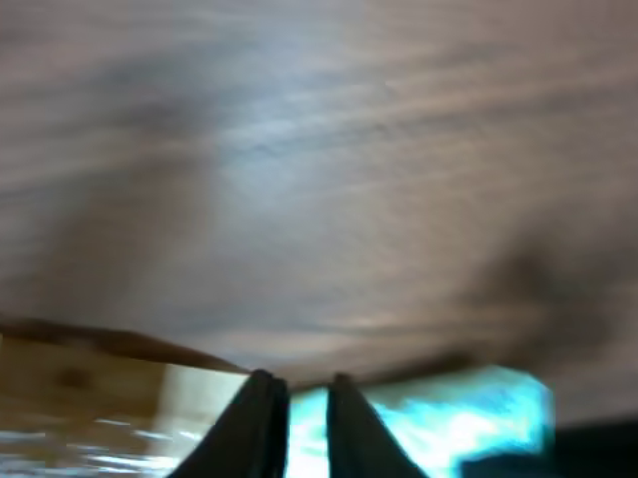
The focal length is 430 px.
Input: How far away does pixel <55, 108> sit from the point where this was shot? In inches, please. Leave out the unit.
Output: 5.9
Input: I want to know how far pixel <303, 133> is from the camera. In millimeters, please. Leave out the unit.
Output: 176
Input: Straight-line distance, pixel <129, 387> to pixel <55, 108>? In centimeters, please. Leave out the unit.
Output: 10.7
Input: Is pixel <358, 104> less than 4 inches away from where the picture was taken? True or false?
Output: false
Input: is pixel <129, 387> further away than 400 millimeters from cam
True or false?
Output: false
